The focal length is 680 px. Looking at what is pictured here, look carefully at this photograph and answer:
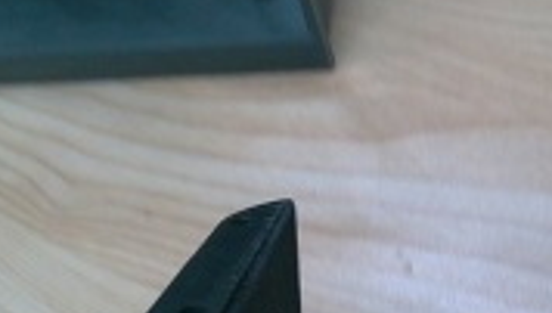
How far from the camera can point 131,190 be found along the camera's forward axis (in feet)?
0.676

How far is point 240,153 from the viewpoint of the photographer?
202 millimetres

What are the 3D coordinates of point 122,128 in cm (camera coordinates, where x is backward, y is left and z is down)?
(-22.4, 4.6, -0.8)

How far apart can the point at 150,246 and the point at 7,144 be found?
7.4 cm

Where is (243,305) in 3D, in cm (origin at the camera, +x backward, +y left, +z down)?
(-7.7, 0.3, 1.7)

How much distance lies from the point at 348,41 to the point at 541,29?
6.0 centimetres

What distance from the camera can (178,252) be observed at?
0.609 ft

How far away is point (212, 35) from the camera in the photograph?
0.716 feet

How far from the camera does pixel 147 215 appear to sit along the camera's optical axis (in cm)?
19.8

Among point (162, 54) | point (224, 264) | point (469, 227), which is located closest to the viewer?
point (224, 264)

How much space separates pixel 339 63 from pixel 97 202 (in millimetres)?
82

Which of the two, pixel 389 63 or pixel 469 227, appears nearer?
pixel 469 227

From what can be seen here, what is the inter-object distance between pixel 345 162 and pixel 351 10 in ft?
0.212

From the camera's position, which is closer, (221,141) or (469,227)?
(469,227)

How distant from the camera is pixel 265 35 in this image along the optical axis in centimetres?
21.0

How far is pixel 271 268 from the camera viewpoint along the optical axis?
89 mm

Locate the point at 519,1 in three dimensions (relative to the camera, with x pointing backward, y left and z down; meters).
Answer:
(-0.206, -0.076, -0.049)

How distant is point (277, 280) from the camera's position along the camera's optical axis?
0.304ft

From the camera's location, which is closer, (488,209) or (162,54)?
(488,209)

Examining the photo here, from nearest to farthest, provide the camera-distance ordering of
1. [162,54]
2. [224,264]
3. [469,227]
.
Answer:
1. [224,264]
2. [469,227]
3. [162,54]

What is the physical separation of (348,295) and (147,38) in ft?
0.366

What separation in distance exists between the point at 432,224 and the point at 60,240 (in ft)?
0.344

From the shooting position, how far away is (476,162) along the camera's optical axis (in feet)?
0.565
